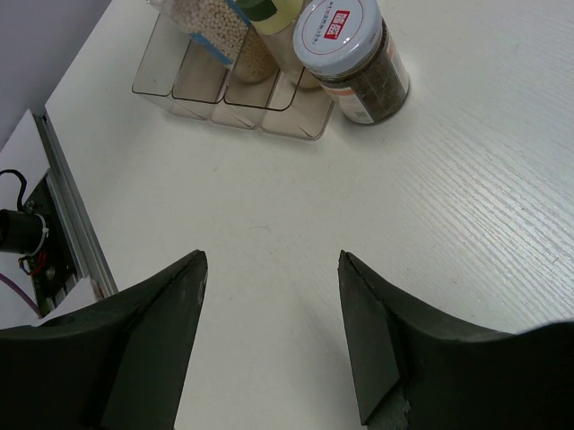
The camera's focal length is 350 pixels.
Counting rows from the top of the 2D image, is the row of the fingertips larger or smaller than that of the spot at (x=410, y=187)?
Larger
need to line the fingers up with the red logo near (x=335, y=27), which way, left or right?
right
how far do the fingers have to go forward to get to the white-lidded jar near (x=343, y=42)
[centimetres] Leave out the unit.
15.0
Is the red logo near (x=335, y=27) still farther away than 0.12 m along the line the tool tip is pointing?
Yes
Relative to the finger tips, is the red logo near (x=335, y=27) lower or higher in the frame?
Higher
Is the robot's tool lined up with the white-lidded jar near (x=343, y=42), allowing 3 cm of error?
No
